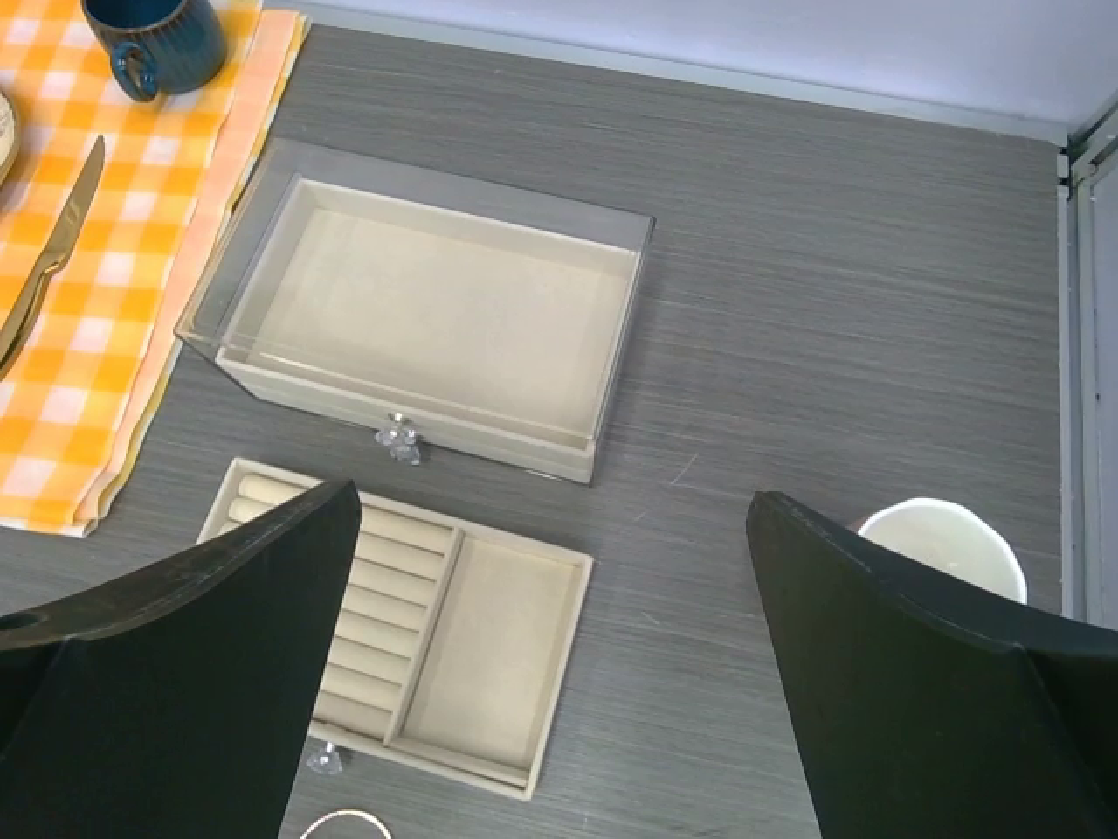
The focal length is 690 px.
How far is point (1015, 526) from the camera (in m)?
0.42
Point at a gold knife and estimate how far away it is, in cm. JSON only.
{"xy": [53, 261], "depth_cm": 48.8}
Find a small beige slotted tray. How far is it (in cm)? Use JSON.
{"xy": [460, 610], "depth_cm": 40.4}
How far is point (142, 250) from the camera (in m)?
0.49
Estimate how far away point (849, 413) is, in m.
0.45
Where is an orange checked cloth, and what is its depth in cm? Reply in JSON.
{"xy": [82, 388], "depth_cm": 45.5}
